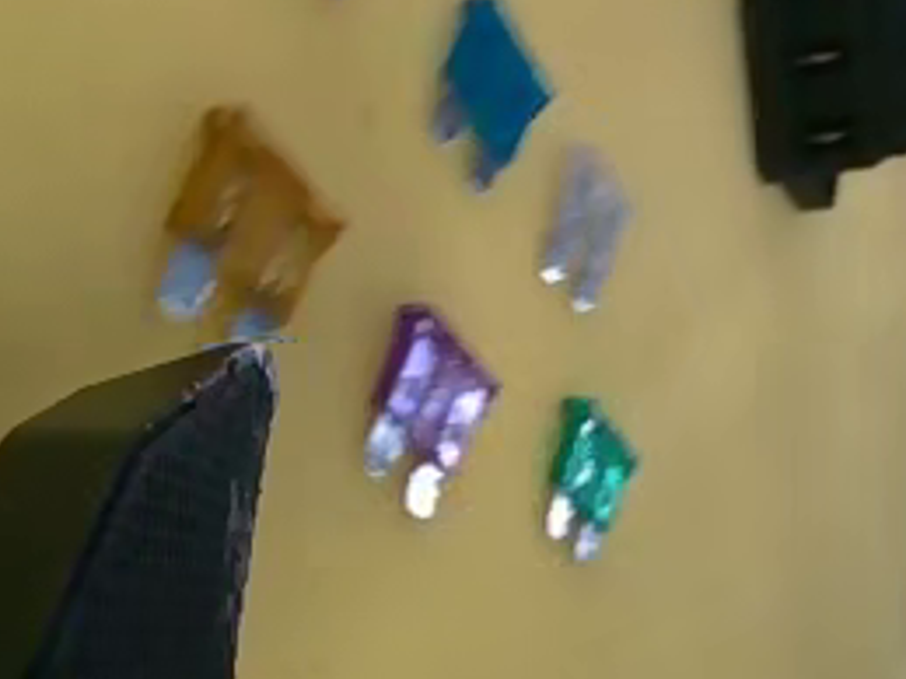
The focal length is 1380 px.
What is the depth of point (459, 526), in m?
0.159
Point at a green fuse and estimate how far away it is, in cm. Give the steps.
Location: (596, 463)
Edge pixels: (578, 558), (603, 416)
Span in pixels = sqrt((603 - 578)**2 + (558 - 416)**2) = 144 px
Physical span ~ 2.0 cm
Distance = focal length * physical span / span in pixels = 1380 * 2.0 / 144 = 19.2 cm
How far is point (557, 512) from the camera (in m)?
0.183
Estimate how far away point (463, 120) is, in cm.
16.4
